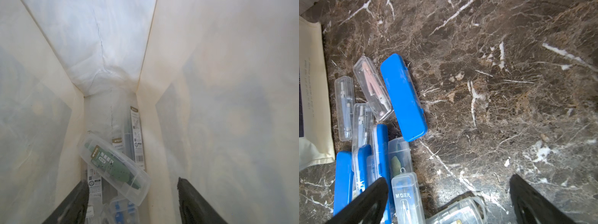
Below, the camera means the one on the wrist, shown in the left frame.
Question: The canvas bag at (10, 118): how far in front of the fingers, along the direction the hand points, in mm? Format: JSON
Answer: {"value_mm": 29}

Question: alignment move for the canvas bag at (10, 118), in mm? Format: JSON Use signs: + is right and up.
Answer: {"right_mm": -99, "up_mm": 38}

